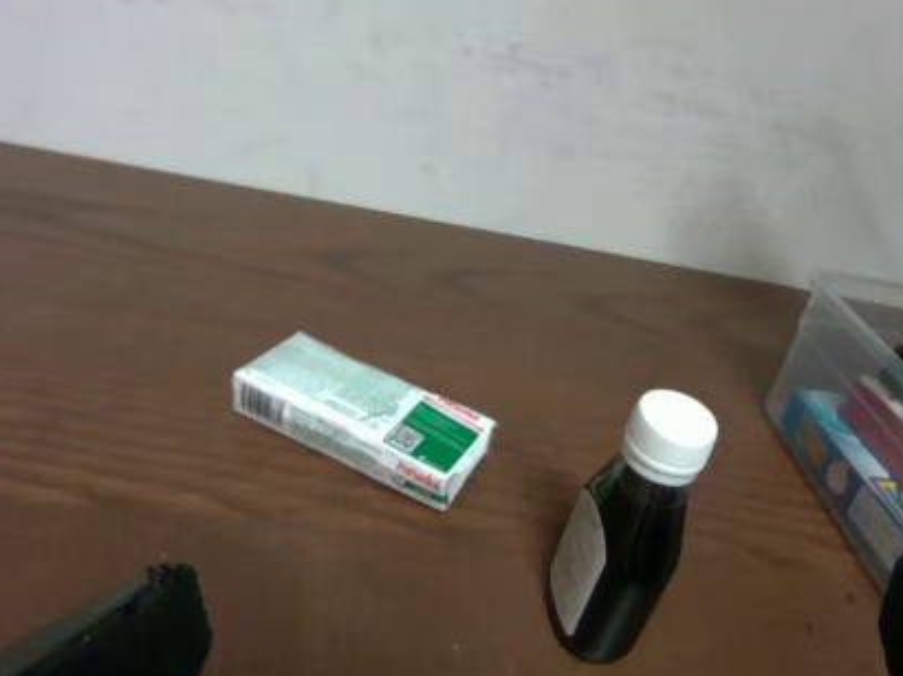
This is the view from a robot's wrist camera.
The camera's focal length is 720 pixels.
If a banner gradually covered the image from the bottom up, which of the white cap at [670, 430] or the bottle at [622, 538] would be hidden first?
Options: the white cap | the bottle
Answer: the bottle
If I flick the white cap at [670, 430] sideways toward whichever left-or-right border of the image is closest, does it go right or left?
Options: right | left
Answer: right
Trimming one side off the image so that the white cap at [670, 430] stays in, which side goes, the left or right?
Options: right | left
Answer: left
